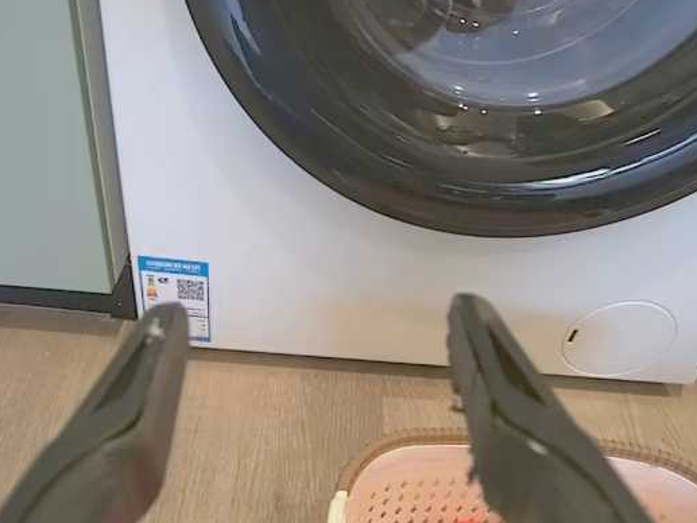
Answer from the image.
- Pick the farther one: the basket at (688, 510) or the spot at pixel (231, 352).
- the spot at pixel (231, 352)
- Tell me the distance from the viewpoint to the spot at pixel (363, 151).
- 20 inches
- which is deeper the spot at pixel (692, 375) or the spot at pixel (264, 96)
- the spot at pixel (692, 375)
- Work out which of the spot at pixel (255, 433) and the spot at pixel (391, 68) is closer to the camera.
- the spot at pixel (391, 68)
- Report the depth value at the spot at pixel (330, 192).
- 22 inches
